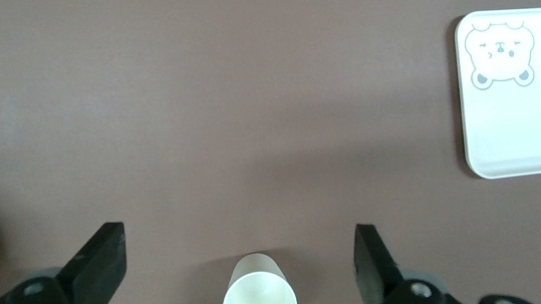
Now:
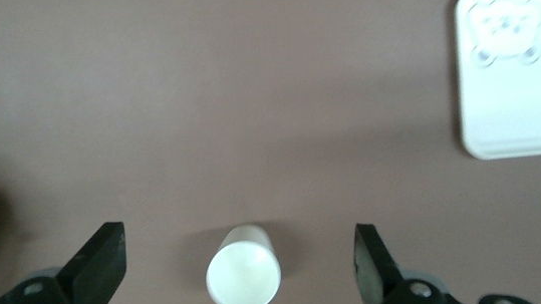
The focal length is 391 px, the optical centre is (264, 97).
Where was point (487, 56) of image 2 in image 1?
[485, 79]
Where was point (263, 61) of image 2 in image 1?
[271, 85]
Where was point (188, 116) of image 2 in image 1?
[195, 142]
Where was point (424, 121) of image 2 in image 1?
[429, 143]
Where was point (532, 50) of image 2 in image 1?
[526, 74]
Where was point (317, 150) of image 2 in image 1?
[326, 174]
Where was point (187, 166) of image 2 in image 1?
[194, 193]
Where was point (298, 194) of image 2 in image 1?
[308, 219]
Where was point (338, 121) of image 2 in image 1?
[346, 145]
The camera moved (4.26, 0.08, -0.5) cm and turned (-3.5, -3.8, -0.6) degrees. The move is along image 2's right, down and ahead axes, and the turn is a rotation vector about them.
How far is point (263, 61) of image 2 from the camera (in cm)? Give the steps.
Same point in image 1: (271, 85)
Lens distortion: small
Without the rotation = (271, 85) rotated by (3.5, 3.8, 0.6) degrees = (297, 61)
Parallax in x = 297 - 263 = 34 px
Pixels from centre = 297 - 264 = 33 px
Depth = (focal length · move right - pixels from centre · move ahead) / parallax = (391 · 4.26 - 33 · (-0.5)) / 34 = (1665.66 - (-16.5)) / 34 = 1682.16 / 34 = 49.5 cm
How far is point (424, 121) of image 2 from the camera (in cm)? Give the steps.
Same point in image 1: (429, 143)
Lens distortion: small
Without the rotation = (429, 143) rotated by (3.5, 3.8, 0.6) degrees = (459, 122)
Parallax in x = 459 - 424 = 35 px
Pixels from centre = 459 - 264 = 195 px
Depth = (focal length · move right - pixels from centre · move ahead) / parallax = (391 · 4.26 - 195 · (-0.5)) / 35 = (1665.66 - (-97.5)) / 35 = 1763.16 / 35 = 50.4 cm
